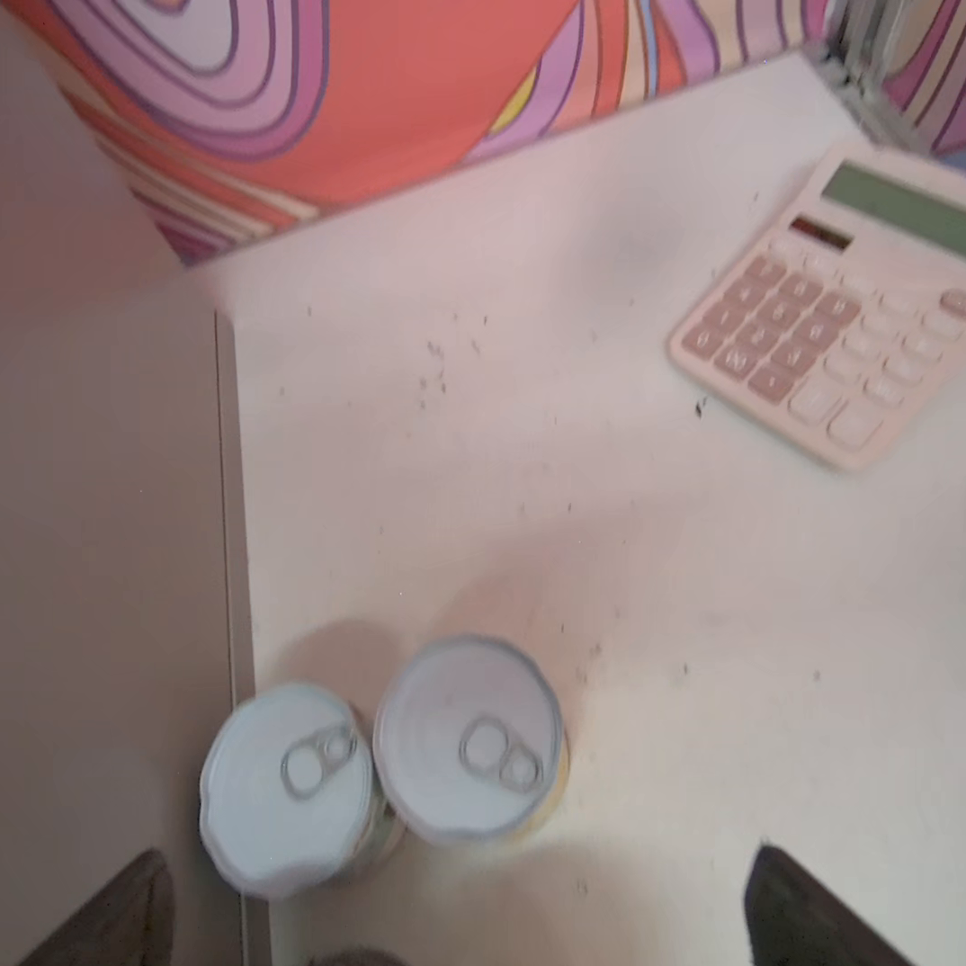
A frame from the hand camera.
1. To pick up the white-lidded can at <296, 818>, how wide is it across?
7.5 centimetres
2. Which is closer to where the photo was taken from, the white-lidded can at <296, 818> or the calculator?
The white-lidded can
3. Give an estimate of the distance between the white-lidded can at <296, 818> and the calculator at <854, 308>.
35.5 centimetres
